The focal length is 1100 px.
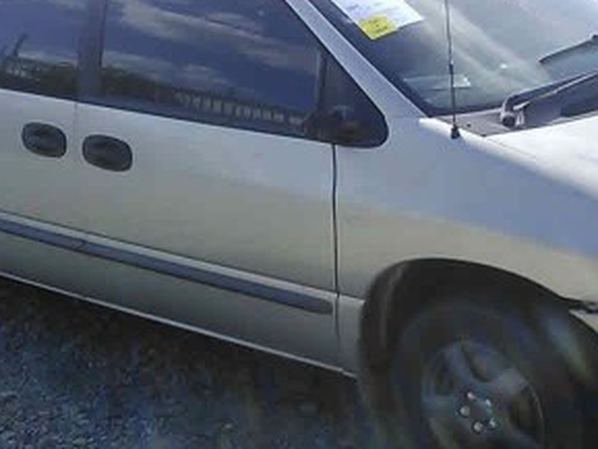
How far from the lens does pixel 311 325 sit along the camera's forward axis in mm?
3508

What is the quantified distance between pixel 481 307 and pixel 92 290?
1687 millimetres

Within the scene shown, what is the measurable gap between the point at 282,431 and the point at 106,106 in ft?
4.25

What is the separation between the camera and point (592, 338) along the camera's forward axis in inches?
115

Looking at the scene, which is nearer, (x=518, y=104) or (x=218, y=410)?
(x=518, y=104)

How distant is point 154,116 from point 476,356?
1.38 metres

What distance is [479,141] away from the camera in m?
3.11

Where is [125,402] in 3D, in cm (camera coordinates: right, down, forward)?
(-65, 67, 418)

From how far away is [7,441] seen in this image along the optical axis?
4013mm

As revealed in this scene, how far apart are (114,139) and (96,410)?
1.05 m

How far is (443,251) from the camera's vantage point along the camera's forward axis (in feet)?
10.1

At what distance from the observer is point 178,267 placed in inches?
149

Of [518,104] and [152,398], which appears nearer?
[518,104]

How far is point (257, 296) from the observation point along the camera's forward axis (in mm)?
3610

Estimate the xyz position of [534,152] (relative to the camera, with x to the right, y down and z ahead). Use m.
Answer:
(0.66, -0.20, 3.05)

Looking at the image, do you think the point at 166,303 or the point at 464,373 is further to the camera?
the point at 166,303

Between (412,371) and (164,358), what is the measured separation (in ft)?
4.75

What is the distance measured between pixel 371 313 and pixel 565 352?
64 cm

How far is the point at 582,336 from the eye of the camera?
294cm

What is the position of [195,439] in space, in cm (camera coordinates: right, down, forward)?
(-36, 76, 388)

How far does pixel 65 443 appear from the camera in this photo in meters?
3.95
